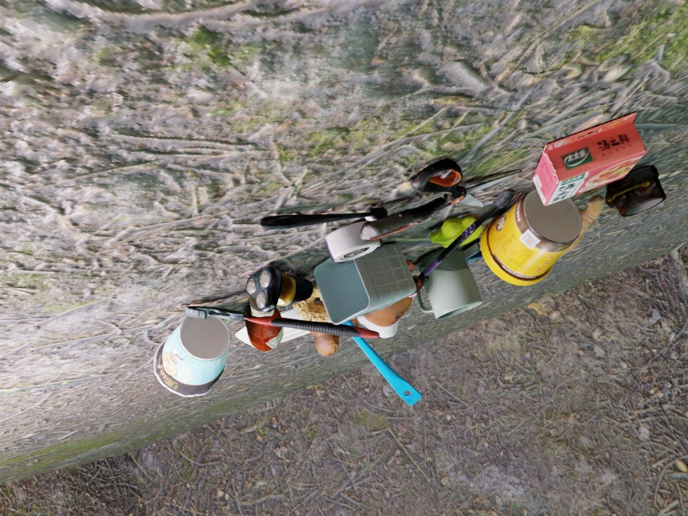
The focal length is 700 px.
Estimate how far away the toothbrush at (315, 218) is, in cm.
77.5
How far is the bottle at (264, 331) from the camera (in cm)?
110.7
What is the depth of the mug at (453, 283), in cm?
120.7
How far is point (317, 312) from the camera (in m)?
1.054
